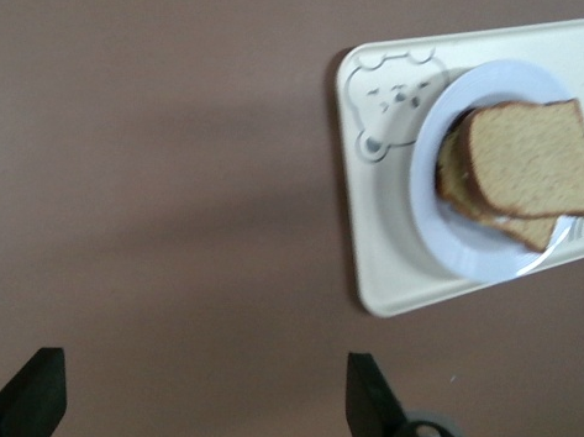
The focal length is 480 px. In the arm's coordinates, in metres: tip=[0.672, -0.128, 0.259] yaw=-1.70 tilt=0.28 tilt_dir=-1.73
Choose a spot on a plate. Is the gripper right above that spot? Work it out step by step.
Plate: at (473, 251)
Going straight down, the gripper lands at: (142, 241)
Error right in the image ≈ 0.330 m
Error up in the image ≈ -0.030 m
Image right, in the arm's axes = (cos(yaw), sin(yaw)) = (cos(-1.70), sin(-1.70)) = (-0.129, -0.992)
Image up, in the arm's axes = (-sin(yaw), cos(yaw)) = (0.992, -0.129)
Move = error right × image right + error up × image up = 0.330 × (-0.129, -0.992) + (-0.030) × (0.992, -0.129) = (-0.072, -0.323) m
Target = tip + move = (0.672, -0.128) + (-0.072, -0.323) = (0.600, -0.451) m
Length of the move = √((-0.072)² + (-0.323)²) = 0.331 m
Lined up (within 0.02 m)? 0.331 ≥ 0.02, so no
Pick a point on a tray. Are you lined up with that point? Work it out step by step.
Tray: at (401, 279)
Going straight down, the gripper lands at: (142, 241)
Error right in the image ≈ 0.262 m
Error up in the image ≈ -0.059 m
Image right, in the arm's axes = (cos(yaw), sin(yaw)) = (cos(-1.70), sin(-1.70)) = (-0.129, -0.992)
Image up, in the arm's axes = (-sin(yaw), cos(yaw)) = (0.992, -0.129)
Move = error right × image right + error up × image up = 0.262 × (-0.129, -0.992) + (-0.059) × (0.992, -0.129) = (-0.092, -0.252) m
Target = tip + move = (0.672, -0.128) + (-0.092, -0.252) = (0.580, -0.380) m
Length of the move = √((-0.092)² + (-0.252)²) = 0.268 m
Lined up (within 0.02 m)? 0.268 ≥ 0.02, so no
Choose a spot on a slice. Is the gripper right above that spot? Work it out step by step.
Slice: at (531, 168)
Going straight down, the gripper lands at: (142, 241)
Error right in the image ≈ 0.345 m
Error up in the image ≈ 0.056 m
Image right, in the arm's axes = (cos(yaw), sin(yaw)) = (cos(-1.70), sin(-1.70)) = (-0.129, -0.992)
Image up, in the arm's axes = (-sin(yaw), cos(yaw)) = (0.992, -0.129)
Move = error right × image right + error up × image up = 0.345 × (-0.129, -0.992) + 0.056 × (0.992, -0.129) = (0.011, -0.349) m
Target = tip + move = (0.672, -0.128) + (0.011, -0.349) = (0.683, -0.477) m
Length of the move = √(0.011² + (-0.349)²) = 0.349 m
Lined up (within 0.02 m)? 0.349 ≥ 0.02, so no
